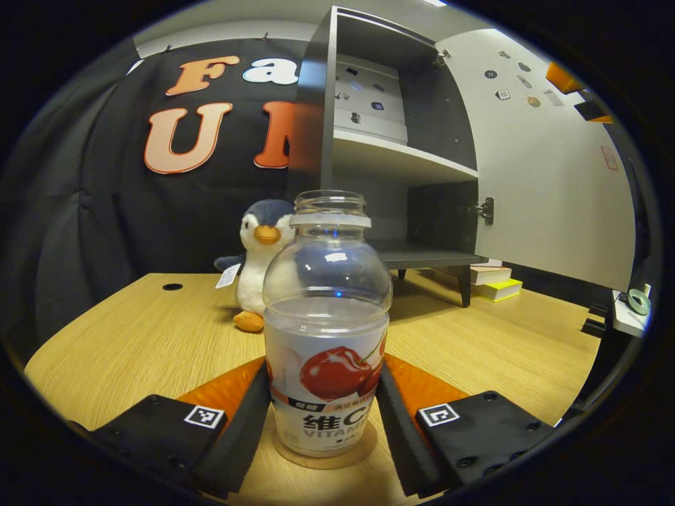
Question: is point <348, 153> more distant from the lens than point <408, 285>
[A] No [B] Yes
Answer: A

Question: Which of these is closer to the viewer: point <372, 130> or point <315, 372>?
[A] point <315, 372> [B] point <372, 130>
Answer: A

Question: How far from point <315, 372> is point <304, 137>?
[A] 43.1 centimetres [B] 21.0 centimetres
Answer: A

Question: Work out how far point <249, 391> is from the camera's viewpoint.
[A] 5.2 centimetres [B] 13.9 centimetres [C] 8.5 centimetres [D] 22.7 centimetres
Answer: C

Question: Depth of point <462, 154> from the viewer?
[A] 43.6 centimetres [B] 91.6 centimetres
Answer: A

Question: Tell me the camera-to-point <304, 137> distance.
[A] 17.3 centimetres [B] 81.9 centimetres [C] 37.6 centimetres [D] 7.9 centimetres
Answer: C

